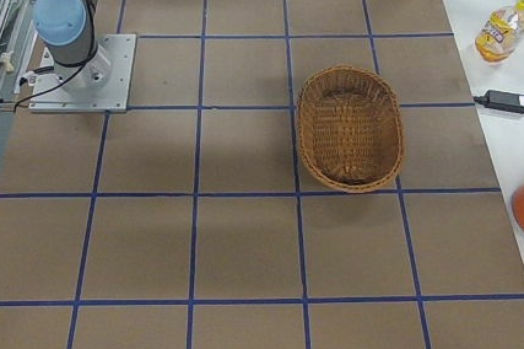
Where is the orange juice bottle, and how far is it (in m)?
(503, 32), 1.262 m
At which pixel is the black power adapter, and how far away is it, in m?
(513, 101), 1.254 m
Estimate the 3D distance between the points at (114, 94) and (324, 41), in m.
0.60
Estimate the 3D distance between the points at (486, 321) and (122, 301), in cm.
74.9
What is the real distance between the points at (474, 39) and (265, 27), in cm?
63.8
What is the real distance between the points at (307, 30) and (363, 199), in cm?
52.6
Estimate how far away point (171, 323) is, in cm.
92.5
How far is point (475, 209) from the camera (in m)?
1.04
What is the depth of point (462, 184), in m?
1.07
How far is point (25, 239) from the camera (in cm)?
101.1
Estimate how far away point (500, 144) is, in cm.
121.1
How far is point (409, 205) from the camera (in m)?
1.04
